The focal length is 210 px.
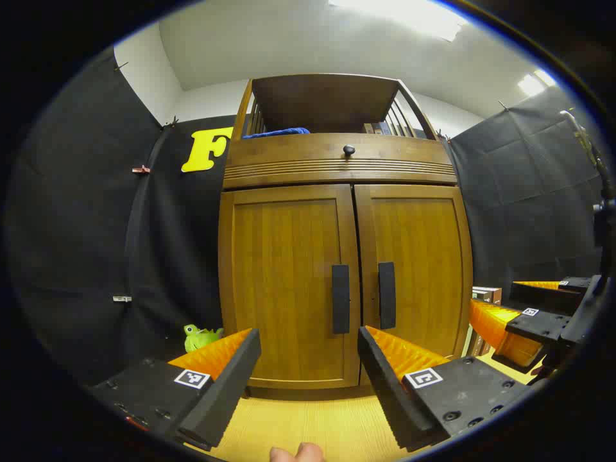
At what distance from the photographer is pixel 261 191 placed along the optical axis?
414 mm

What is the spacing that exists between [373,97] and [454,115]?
1629 mm

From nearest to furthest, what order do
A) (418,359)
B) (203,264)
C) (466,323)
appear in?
(418,359) < (466,323) < (203,264)

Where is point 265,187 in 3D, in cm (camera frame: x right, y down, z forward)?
(-9.2, -10.7, 42.9)

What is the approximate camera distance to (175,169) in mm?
877

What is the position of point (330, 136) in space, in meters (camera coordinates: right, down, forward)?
(0.055, -0.261, 0.448)

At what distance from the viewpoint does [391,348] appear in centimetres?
10.2

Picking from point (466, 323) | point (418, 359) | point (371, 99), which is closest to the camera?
point (418, 359)

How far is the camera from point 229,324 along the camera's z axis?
14.58 inches

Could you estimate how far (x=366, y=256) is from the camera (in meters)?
0.392

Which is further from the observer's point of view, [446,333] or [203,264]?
[203,264]

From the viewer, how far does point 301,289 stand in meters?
0.390

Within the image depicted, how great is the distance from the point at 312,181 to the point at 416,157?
0.891 ft

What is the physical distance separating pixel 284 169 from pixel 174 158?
874 mm

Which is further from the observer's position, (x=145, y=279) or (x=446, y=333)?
(x=145, y=279)

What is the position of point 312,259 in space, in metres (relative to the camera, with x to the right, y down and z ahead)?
(0.009, 0.064, 0.399)

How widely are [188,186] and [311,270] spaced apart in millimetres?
839

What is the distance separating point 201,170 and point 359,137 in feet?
2.679

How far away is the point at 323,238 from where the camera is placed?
404 millimetres

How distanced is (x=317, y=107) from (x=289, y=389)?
1125 millimetres

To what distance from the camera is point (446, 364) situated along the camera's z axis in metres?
0.064

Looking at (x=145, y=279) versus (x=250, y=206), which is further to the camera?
(x=145, y=279)

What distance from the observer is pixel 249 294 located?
38.8cm
